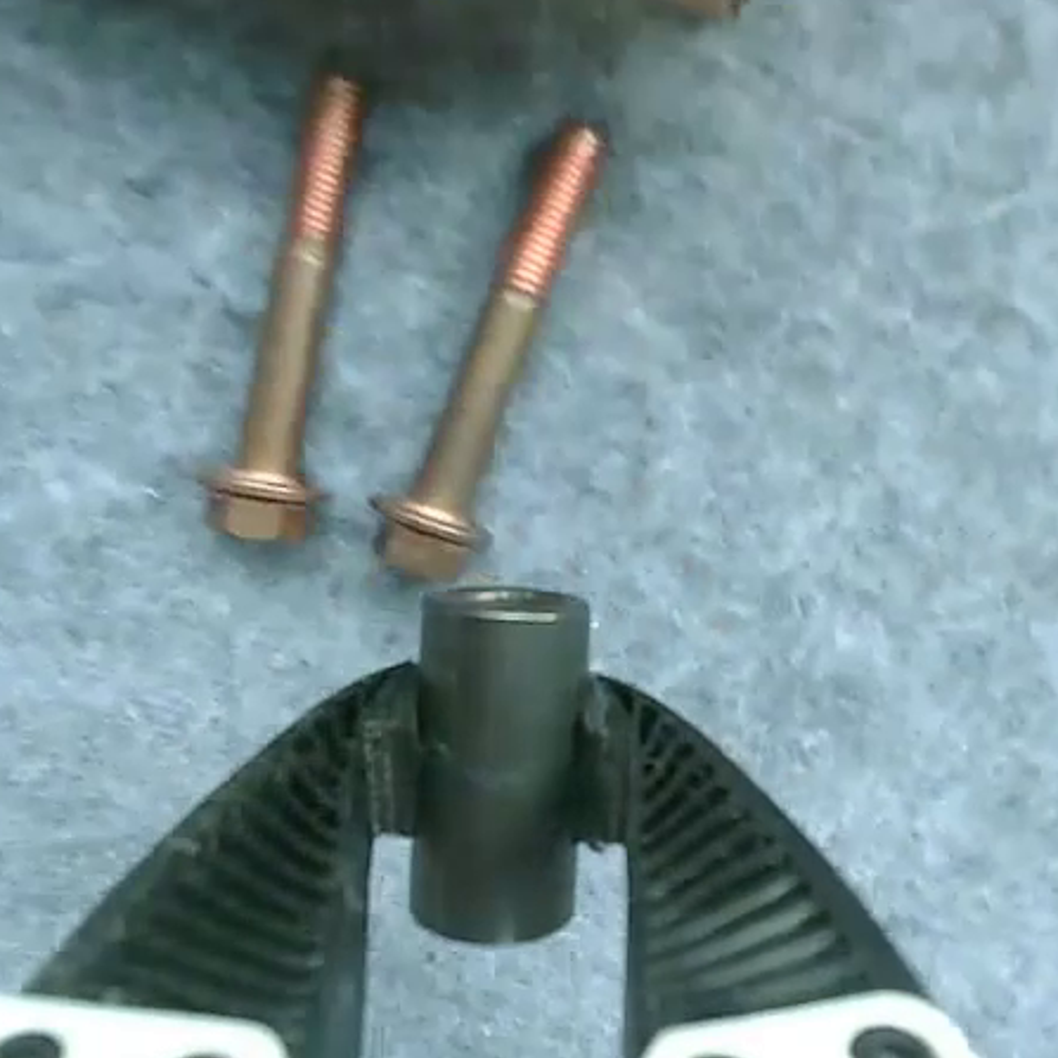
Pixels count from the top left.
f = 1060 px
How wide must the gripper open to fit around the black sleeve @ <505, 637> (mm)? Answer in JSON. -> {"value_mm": 17}
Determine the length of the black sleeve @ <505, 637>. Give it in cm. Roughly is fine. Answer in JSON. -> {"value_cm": 4}
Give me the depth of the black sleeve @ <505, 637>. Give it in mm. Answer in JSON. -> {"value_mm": 113}
